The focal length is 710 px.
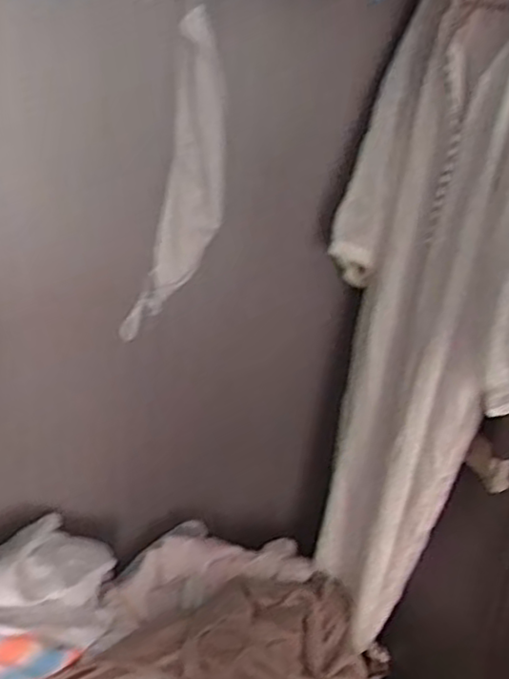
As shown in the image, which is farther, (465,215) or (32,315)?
(32,315)

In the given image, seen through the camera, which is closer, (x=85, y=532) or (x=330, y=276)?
(x=330, y=276)

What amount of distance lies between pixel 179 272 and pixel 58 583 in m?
0.585

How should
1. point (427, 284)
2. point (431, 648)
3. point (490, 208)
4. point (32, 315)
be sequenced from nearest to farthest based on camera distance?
point (490, 208), point (427, 284), point (431, 648), point (32, 315)

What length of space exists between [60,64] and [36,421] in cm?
55.2

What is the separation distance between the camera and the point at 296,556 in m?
1.164

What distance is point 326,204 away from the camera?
1054mm

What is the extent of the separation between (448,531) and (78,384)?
2.100 feet

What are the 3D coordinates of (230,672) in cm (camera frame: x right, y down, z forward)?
(-3.4, 45.9, 93.8)

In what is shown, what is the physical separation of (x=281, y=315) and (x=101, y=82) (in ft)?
1.378

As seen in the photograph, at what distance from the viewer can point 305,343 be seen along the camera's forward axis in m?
1.151

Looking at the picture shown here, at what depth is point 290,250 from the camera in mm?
1100

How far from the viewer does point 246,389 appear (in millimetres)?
1208

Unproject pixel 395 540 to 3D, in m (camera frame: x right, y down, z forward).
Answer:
(0.194, 0.276, 0.951)

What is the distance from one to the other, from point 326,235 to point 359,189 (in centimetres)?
10.1

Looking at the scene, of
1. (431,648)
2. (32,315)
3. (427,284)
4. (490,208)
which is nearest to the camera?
(490,208)

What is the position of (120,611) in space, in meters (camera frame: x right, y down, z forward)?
(-0.210, 0.426, 1.077)

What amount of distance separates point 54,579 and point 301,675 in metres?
0.387

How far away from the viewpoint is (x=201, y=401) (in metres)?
1.219

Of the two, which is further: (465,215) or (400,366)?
(400,366)

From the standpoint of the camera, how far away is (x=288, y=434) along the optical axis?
4.025 ft

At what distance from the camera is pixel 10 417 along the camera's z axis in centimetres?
116.4

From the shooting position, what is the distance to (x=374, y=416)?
1.027 m
